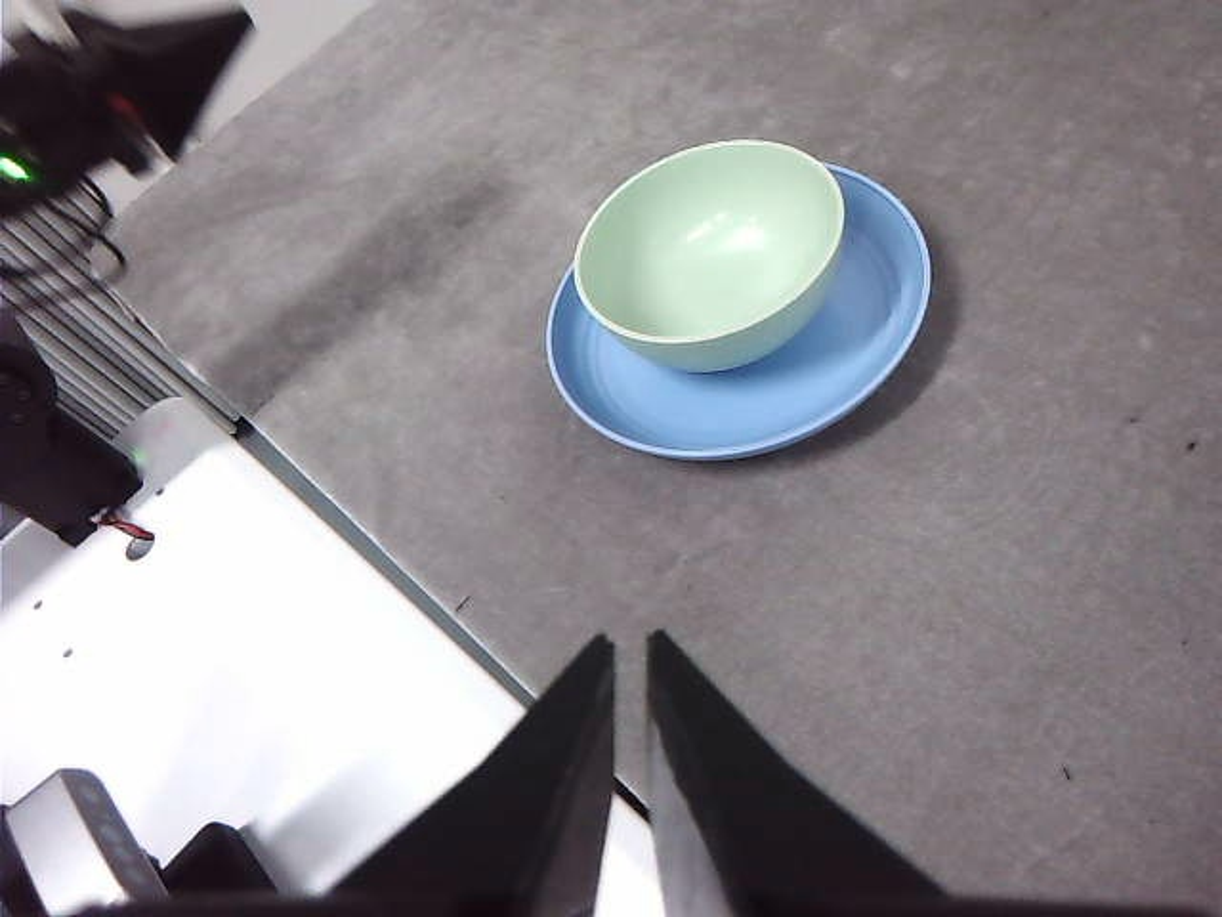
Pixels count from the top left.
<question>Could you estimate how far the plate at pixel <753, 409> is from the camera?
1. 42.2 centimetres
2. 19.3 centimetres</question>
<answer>1</answer>
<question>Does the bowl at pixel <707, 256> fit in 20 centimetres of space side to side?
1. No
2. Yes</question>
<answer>2</answer>
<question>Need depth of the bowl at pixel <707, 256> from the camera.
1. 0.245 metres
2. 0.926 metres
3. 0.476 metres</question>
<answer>3</answer>
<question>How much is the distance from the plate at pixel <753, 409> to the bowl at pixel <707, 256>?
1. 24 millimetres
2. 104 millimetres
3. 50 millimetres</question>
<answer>2</answer>
